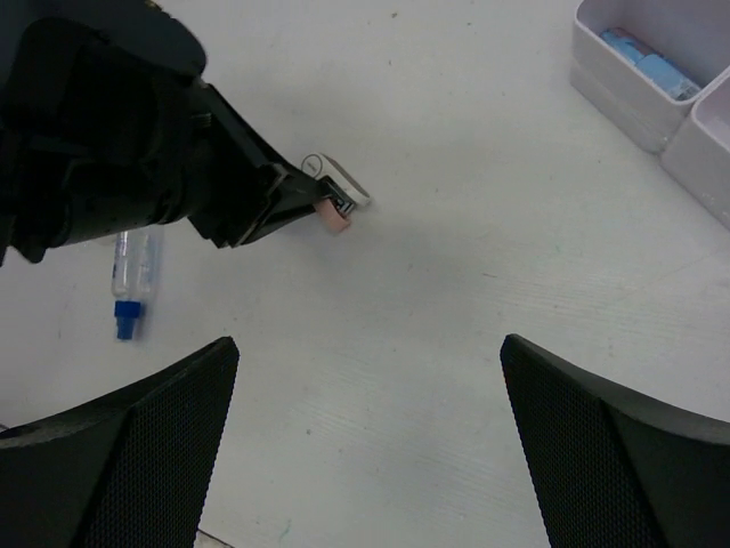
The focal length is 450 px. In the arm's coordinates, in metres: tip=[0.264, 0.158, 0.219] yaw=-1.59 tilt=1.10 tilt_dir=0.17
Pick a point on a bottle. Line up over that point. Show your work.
Bottle: pixel (135, 273)
Going straight down, the gripper lands at: (467, 352)
Gap right in the picture ≈ -0.318 m
Gap up in the picture ≈ 0.078 m
Picture right, in the arm's axes = (cos(yaw), sin(yaw)) = (cos(-1.59), sin(-1.59)) = (-0.019, -1.000)
Picture up, in the arm's axes = (-sin(yaw), cos(yaw)) = (1.000, -0.019)
Move = gap right · picture right + gap up · picture up = -0.318 · (-0.019, -1.000) + 0.078 · (1.000, -0.019) = (0.084, 0.317) m
Goal = tip + move = (0.264, 0.158) + (0.084, 0.317) = (0.348, 0.475) m
Distance to move = √(0.084² + 0.317²) = 0.328 m
Lined up before the move (within 0.02 m)? 0.328 ≥ 0.02, so no
